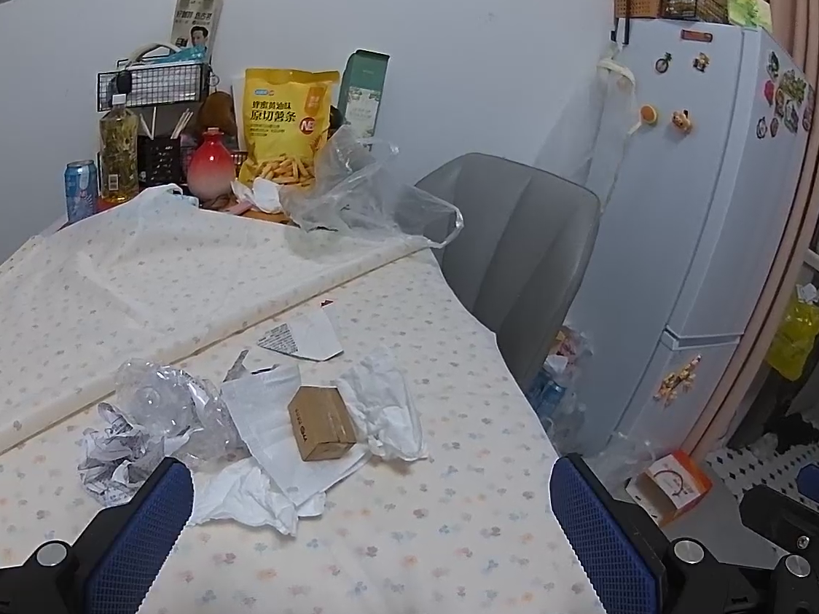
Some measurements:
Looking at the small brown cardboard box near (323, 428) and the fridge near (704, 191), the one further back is the fridge.
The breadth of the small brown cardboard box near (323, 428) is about 40 millimeters.
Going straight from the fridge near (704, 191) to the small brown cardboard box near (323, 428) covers 1095 millimeters.
